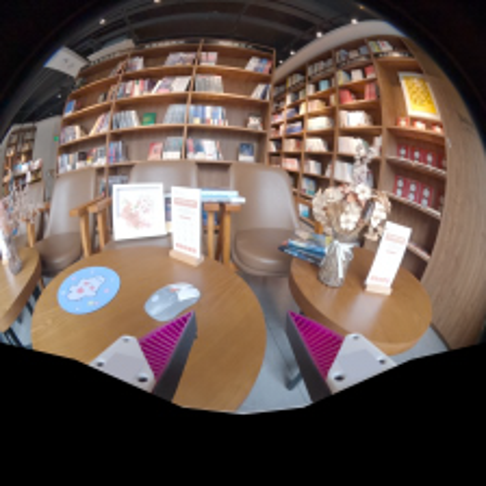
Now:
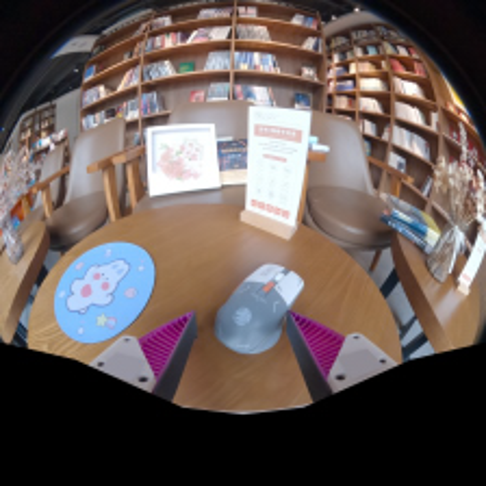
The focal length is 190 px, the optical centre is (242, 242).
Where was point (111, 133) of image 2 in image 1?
[85, 181]
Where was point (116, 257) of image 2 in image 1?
[97, 274]
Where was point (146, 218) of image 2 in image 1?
[114, 254]
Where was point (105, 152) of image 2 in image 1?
[80, 199]
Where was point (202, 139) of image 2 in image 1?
[153, 196]
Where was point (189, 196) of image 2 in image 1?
[143, 241]
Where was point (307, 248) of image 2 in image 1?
[207, 270]
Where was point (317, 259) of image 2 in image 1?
[212, 275]
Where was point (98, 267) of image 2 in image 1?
[86, 279]
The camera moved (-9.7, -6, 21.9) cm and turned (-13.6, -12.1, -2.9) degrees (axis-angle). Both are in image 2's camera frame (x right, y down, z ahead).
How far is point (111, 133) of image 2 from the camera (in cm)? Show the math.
Match in image 1: (85, 181)
Lens distortion: too large to triangulate
Depth ≈ 70.7 cm
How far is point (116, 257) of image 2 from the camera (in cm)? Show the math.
Match in image 1: (97, 274)
Lens distortion: too large to triangulate
Depth ≈ 26.9 cm
